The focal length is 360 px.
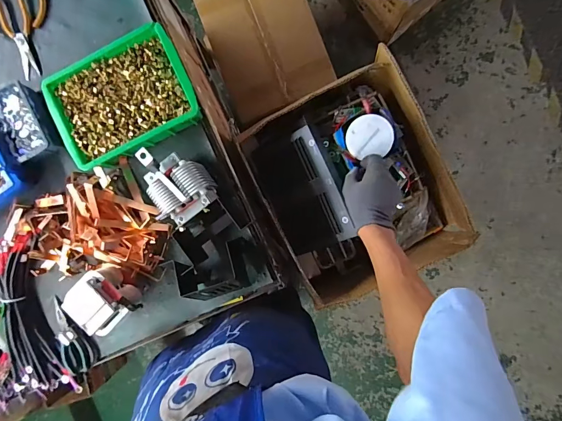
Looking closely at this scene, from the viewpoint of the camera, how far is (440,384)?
0.25m

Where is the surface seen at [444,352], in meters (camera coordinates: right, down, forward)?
(0.125, 0.109, 0.281)

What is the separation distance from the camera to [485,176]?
1.38 meters

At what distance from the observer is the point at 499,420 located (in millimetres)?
218

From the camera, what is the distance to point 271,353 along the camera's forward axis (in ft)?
1.82

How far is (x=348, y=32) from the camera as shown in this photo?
1.34 metres

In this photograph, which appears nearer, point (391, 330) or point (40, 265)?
point (391, 330)

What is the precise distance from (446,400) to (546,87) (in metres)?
1.51

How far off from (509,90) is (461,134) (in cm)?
23.1

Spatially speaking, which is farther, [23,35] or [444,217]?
[444,217]

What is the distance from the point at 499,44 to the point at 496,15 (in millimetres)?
103

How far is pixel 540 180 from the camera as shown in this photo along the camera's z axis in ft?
4.57

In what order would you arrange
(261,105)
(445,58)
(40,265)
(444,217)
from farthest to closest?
(445,58)
(261,105)
(444,217)
(40,265)

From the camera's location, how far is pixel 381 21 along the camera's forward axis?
1.19m

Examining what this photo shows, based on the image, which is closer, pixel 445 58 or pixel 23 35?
pixel 23 35

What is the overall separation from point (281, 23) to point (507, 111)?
89.2 centimetres

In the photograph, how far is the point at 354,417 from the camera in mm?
399

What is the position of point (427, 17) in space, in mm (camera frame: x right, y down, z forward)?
(536, -709, 1338)

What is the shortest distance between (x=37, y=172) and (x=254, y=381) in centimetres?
57.3

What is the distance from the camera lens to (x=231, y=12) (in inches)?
43.67

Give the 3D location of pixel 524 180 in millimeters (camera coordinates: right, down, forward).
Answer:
(920, -115, 1392)

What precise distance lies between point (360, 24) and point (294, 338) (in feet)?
3.75

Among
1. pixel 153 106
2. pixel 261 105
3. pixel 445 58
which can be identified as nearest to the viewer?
pixel 153 106
